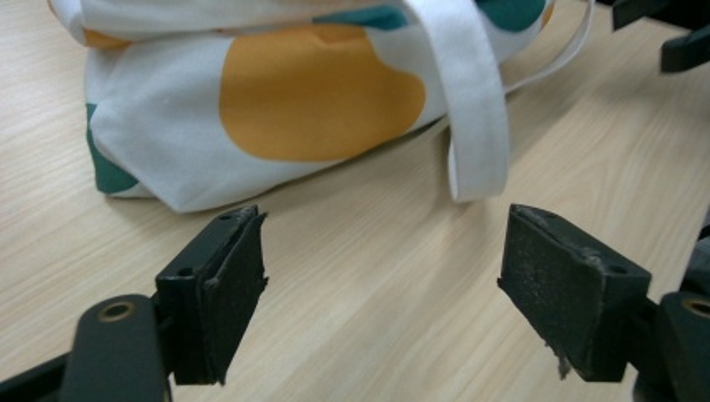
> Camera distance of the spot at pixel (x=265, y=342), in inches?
Depth: 6.2 in.
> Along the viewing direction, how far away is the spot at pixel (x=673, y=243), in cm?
21.2 cm from the camera.
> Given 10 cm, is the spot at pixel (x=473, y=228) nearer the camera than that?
Nope
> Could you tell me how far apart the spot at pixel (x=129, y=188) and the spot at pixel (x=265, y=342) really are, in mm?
Just about 114 mm.
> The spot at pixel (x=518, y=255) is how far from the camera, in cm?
About 9.2 cm.
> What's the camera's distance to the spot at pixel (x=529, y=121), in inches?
Looks like 11.2 in.
